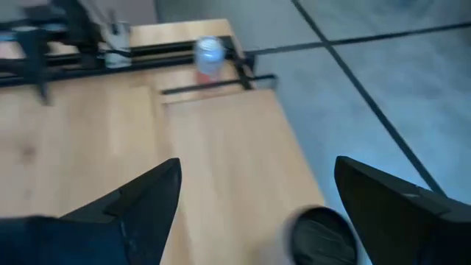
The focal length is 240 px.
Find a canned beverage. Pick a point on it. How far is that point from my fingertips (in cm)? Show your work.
Where the fingertips would meet: pixel (258, 173), depth ~ 10.9 cm
Canned beverage: pixel (210, 52), depth ~ 53.4 cm
Ahead = object depth - fingertip depth = 53.4 - 10.9 = 42.5 cm
Right of the fingertips ~ -6.5 cm
Down from the fingertips ~ -19.6 cm
Straight-line distance = sqrt(ahead**2 + right**2 + down**2) = sqrt(42.5**2 + (-6.5)**2 + (-19.6)**2) = 47.3 cm
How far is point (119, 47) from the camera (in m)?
0.635
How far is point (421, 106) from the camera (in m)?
1.660
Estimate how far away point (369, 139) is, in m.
1.481
